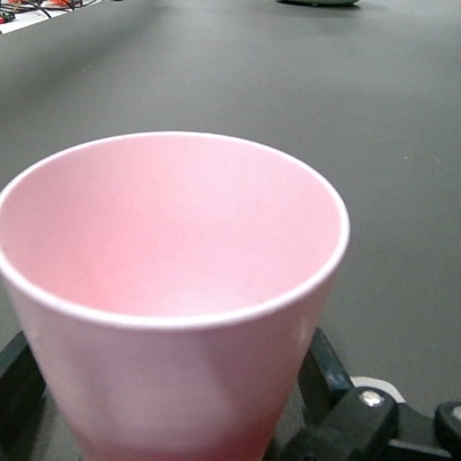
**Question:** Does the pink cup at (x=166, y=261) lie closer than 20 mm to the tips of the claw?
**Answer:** No

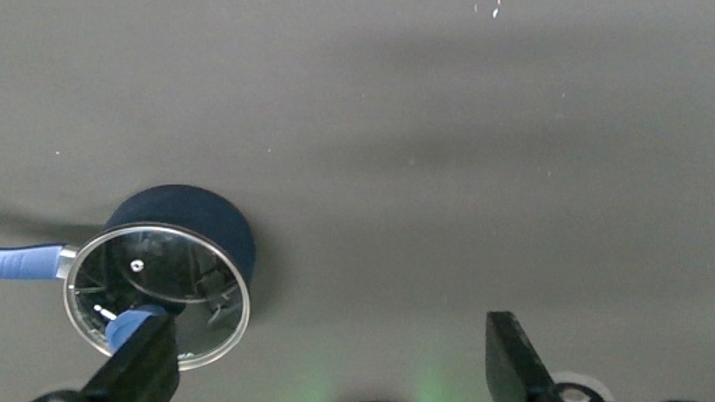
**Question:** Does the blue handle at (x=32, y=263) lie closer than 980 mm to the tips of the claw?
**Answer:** Yes

